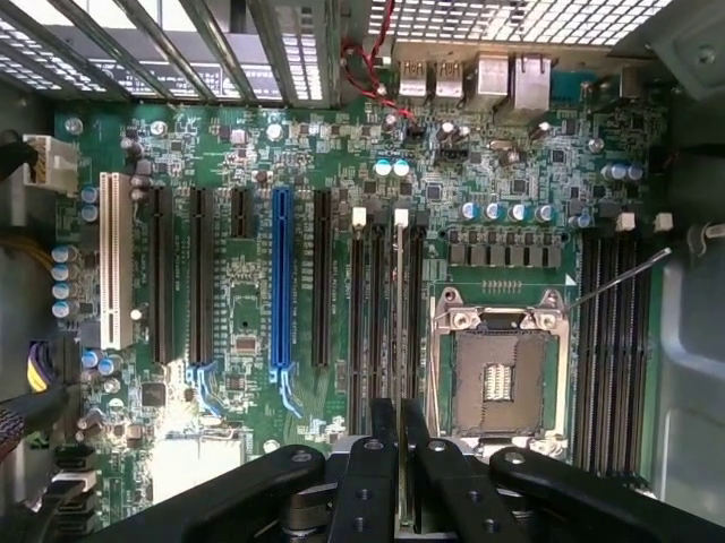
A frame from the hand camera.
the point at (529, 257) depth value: 23 cm
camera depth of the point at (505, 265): 24 cm
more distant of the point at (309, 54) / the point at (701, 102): The point at (701, 102)
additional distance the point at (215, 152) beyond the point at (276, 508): 14 cm
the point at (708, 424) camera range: 21 cm
